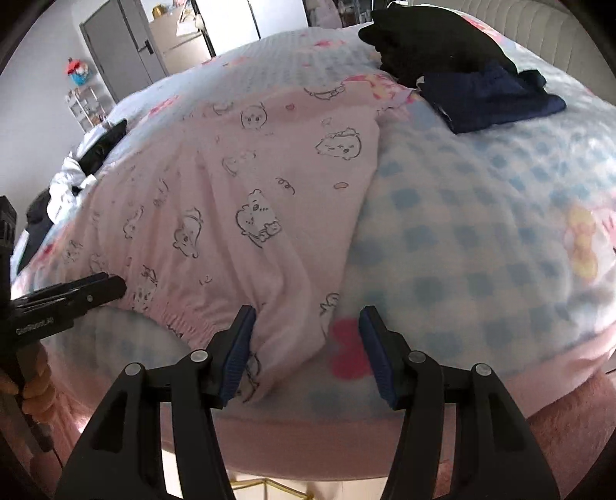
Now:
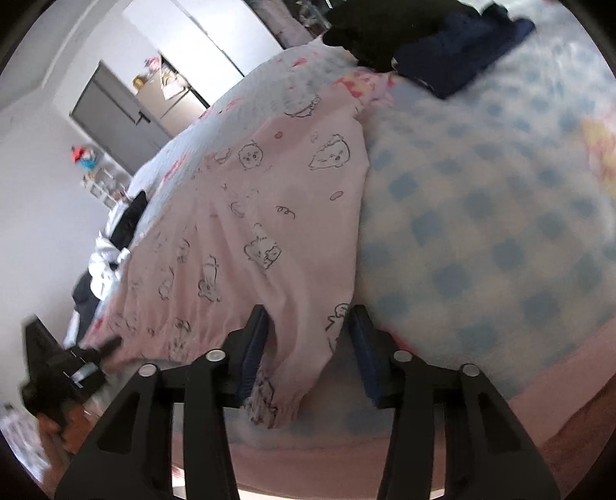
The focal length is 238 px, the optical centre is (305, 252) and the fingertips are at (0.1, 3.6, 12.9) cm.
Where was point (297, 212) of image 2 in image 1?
[297, 189]
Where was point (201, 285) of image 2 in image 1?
[177, 236]
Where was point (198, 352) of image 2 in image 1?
[165, 308]
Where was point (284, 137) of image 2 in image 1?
[295, 111]
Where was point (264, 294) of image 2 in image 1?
[251, 263]
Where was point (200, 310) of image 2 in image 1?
[171, 262]
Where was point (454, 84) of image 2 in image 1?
[470, 126]
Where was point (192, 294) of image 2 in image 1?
[163, 242]
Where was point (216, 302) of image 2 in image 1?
[191, 257]
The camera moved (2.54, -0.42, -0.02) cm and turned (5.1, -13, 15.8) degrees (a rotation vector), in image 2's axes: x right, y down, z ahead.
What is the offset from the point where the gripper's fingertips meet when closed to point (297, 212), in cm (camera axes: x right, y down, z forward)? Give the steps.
Match in image 1: (297, 189)
Lens distortion: small
With the camera's turn undone = (297, 189) rotated by (-5.1, 13, -15.8) degrees = (337, 208)
Parallax in x = 337 − 297 = 40 px
Pixels from centre = 337 − 305 = 32 px
Depth = (focal length × move right − pixels from centre × move ahead) ÷ parallax = (238 × 2.54 − 32 × (-0.02)) ÷ 40 = (604.52 − (-0.64)) ÷ 40 = 605.16 ÷ 40 = 15.1 cm
Right of the camera = (x − centre x) × depth ÷ focal length = (297 − 305) × 15.1 ÷ 238 = -0.5 cm
Down from the camera = (y − centre y) × depth ÷ focal length = (212 − 252) × 15.1 ÷ 238 = -2.5 cm
Offset = (right, down, depth) − fingertips = (-0.5, -2.5, 15.1) − (0.1, 3.6, 12.9) = (-0.6, -6.1, 2.2) cm
Between the fingers? no
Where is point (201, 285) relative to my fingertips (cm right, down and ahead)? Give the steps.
Match in image 1: (177, 236)
Lens distortion: too large to triangulate
Depth ≈ 17.8 cm
Right of the camera ≈ -8.4 cm
Down from the camera ≈ 2.7 cm
Offset = (right, down, depth) − fingertips = (-8.4, 2.7, 17.8) − (0.1, 3.6, 12.9) = (-8.5, -0.9, 4.9) cm
Between the fingers? no
